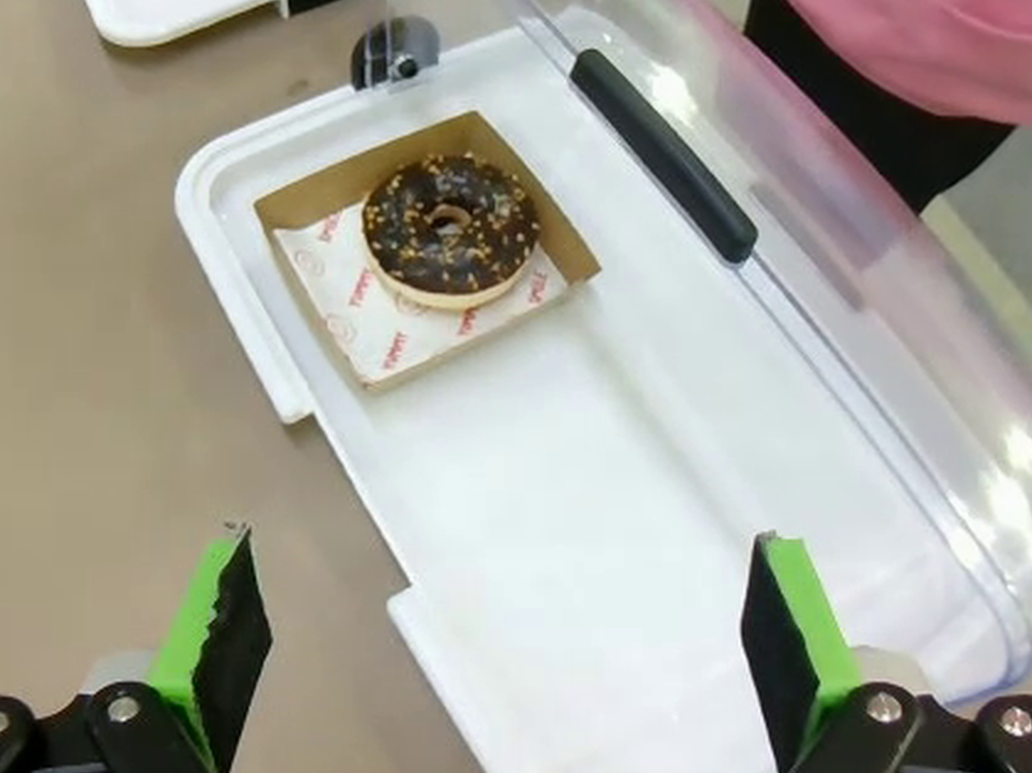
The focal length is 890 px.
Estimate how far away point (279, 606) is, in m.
0.400
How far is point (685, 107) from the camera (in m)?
0.316
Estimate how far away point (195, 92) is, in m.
0.553
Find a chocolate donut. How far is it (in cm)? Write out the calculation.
Pixel: (449, 225)
Edges: (373, 192), (523, 267)
Apparent span = sqrt((523 - 373)**2 + (267 - 192)**2) = 168 px
Real span ~ 9.4 cm
Depth = focal length * real span / apparent span = 890 * 9.4 / 168 = 49.8 cm
